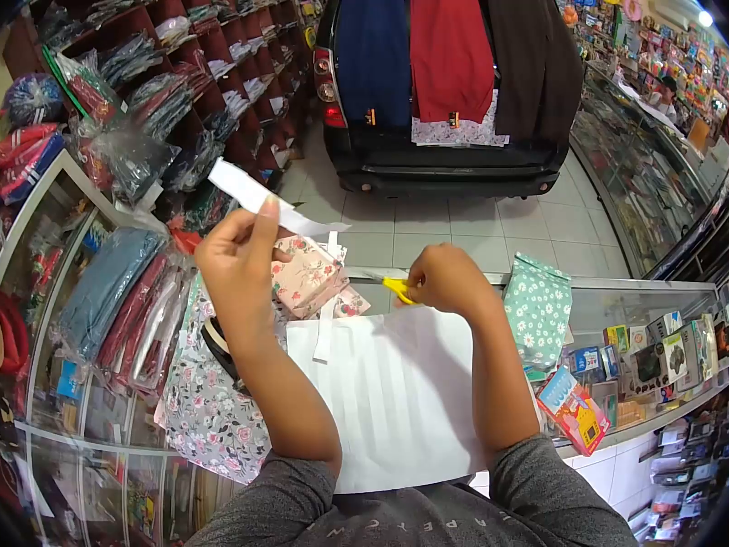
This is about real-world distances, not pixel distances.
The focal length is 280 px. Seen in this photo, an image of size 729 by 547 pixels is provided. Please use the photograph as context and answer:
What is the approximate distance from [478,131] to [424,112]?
315 mm

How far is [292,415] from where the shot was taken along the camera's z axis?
0.949 feet

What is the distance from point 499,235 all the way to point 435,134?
3.025ft

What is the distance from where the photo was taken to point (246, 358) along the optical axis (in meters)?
0.25

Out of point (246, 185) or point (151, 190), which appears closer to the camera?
point (246, 185)

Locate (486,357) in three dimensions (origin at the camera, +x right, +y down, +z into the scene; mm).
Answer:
(144, 99, 297)

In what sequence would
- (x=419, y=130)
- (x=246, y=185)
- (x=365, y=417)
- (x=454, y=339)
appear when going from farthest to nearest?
(x=419, y=130)
(x=454, y=339)
(x=365, y=417)
(x=246, y=185)

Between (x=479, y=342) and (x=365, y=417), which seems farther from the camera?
(x=365, y=417)

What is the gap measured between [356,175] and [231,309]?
137.5 centimetres

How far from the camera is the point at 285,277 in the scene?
0.49 metres

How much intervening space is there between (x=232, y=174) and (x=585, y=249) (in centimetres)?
236.4

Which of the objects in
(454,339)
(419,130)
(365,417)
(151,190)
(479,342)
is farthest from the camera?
(419,130)

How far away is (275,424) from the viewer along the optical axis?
295mm

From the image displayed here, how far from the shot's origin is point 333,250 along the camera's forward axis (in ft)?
1.95

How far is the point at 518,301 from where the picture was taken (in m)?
0.42

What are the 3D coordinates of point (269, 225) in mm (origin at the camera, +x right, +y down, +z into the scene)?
(-83, -41, 232)

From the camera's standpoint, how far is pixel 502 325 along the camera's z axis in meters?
0.29

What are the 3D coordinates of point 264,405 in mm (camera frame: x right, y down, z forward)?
(-114, 152, 281)

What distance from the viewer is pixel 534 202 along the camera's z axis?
1853 mm

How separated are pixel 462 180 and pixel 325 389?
4.404ft

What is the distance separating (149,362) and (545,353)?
76.7cm

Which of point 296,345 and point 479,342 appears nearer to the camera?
point 479,342

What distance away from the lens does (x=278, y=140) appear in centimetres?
189.7
